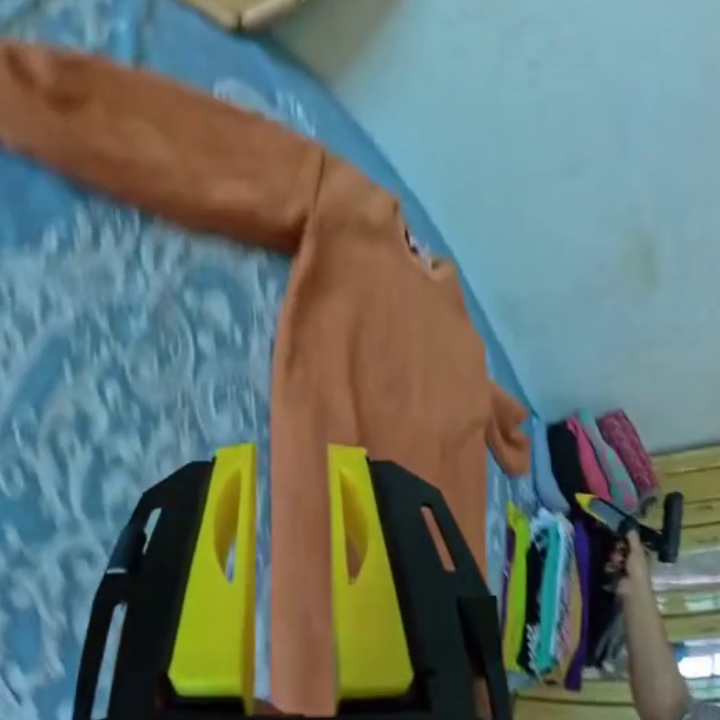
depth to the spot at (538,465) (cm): 163
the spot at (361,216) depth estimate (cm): 70
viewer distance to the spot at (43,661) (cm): 15
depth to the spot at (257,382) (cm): 43
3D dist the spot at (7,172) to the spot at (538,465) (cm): 188
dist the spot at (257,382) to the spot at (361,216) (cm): 41
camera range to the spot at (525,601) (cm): 95
